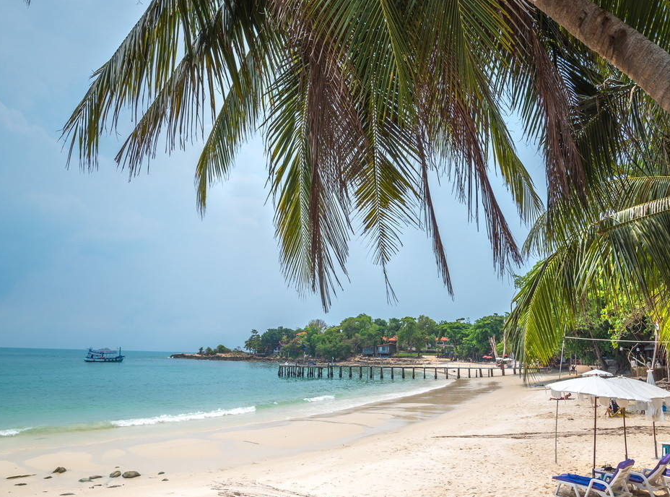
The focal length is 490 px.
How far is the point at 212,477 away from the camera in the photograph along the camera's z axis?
10711 mm

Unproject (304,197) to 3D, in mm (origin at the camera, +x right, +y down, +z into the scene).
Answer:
(-243, -404, 3909)

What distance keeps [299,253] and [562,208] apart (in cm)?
211

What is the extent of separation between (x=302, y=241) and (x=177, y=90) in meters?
1.48

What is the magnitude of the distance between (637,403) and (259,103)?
43.2 ft

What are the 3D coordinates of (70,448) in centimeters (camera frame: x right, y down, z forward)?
(-824, 622, 1529)

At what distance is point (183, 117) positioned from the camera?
336 centimetres

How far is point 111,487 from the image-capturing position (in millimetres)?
10247

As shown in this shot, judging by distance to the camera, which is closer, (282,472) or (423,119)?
(423,119)

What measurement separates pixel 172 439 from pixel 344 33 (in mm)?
17079

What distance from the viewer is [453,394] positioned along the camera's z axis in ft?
107

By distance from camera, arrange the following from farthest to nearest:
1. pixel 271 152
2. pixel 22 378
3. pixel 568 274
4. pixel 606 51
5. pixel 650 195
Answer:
1. pixel 22 378
2. pixel 650 195
3. pixel 568 274
4. pixel 271 152
5. pixel 606 51

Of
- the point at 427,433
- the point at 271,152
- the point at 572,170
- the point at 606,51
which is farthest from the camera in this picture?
the point at 427,433

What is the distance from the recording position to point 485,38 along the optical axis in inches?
74.5

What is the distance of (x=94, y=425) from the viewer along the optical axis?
21215 millimetres

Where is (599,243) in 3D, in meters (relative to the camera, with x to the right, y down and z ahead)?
(2.34, -0.05, 4.33)

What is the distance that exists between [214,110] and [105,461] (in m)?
13.0

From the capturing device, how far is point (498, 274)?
110 inches

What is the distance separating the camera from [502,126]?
2836 millimetres

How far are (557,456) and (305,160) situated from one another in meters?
8.77

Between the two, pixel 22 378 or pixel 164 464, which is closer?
pixel 164 464

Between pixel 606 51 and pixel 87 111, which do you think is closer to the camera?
pixel 606 51

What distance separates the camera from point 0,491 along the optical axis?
10.2 meters
